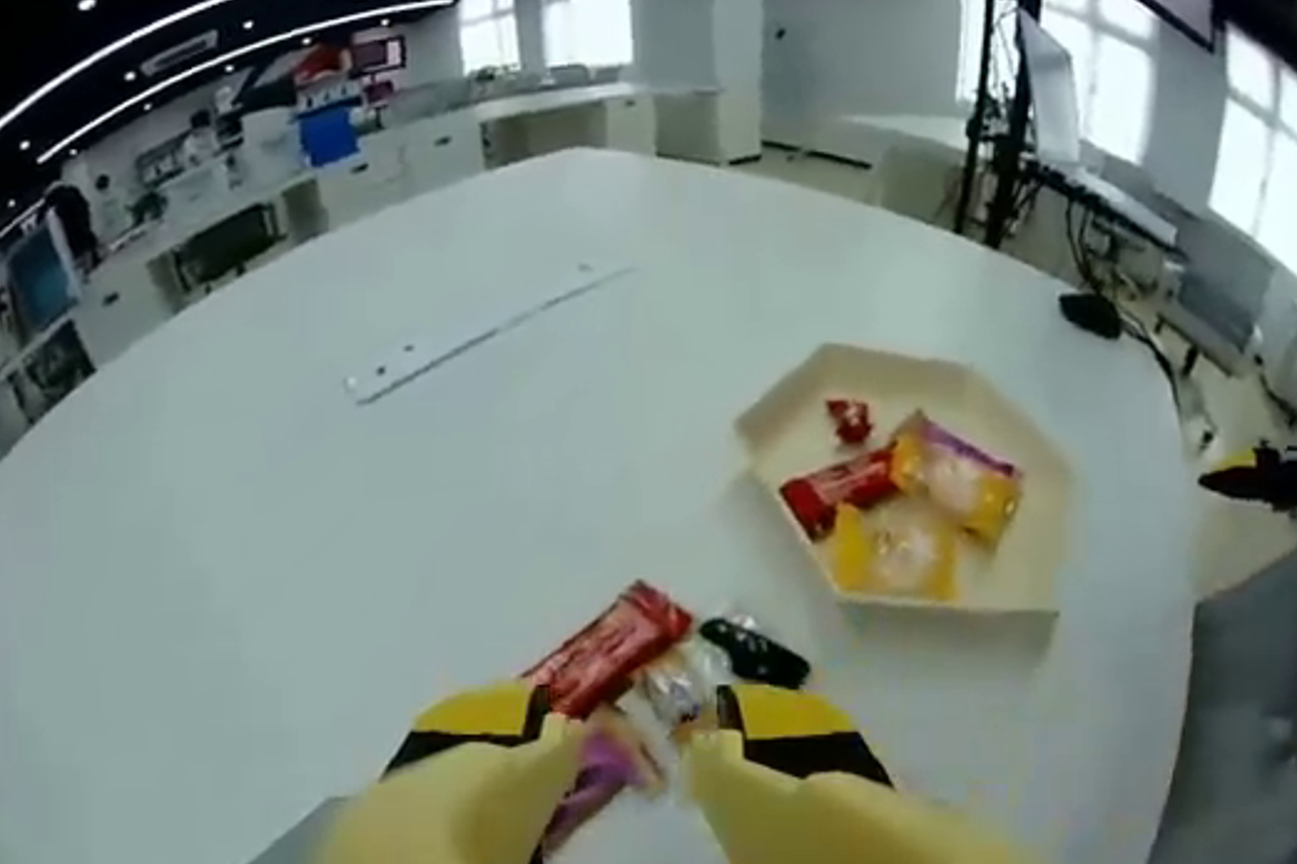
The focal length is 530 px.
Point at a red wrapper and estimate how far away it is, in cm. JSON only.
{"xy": [611, 646], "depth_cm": 20.6}
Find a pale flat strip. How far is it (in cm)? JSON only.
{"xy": [481, 332], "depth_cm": 42.7}
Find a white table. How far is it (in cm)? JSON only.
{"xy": [262, 571], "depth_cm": 25.1}
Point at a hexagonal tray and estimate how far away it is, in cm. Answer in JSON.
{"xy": [909, 501], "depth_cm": 25.3}
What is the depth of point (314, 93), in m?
3.827
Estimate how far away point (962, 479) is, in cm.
23.8
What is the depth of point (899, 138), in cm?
157.3
